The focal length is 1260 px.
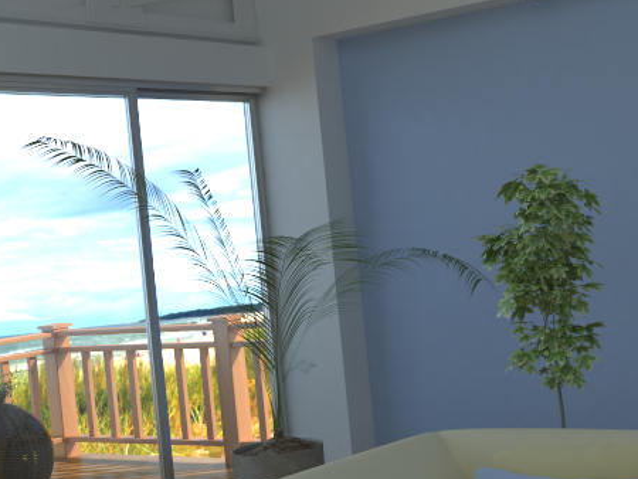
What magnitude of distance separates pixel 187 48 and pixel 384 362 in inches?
72.0

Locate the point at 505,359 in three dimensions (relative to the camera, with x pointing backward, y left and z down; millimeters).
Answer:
(-5907, -884, 567)

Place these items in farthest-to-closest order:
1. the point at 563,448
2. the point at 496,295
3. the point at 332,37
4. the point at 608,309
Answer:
the point at 332,37 → the point at 496,295 → the point at 608,309 → the point at 563,448

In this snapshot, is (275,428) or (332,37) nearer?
(275,428)

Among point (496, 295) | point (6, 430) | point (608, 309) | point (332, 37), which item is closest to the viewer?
point (6, 430)

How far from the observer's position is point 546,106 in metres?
5.69

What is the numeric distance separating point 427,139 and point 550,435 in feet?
9.98

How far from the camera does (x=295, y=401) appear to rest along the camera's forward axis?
648 cm

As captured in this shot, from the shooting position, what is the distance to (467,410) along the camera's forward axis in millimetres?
6065

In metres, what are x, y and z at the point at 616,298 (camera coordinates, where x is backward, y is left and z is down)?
(-5.53, -1.32, 0.26)

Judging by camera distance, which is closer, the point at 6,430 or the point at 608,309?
the point at 6,430

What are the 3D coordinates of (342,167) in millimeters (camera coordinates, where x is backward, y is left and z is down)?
(-6380, -121, -363)

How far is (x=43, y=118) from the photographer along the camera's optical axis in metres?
5.42

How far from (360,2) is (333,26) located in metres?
0.20

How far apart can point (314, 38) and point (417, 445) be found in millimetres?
3329

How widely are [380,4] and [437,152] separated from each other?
0.76 meters

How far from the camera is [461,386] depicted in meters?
6.08

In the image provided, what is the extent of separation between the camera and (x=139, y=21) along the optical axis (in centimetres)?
585

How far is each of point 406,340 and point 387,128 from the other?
1.06 metres

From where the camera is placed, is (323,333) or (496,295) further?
(323,333)

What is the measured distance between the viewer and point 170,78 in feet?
19.4

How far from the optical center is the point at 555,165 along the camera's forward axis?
5.68 meters

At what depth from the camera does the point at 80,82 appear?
218 inches
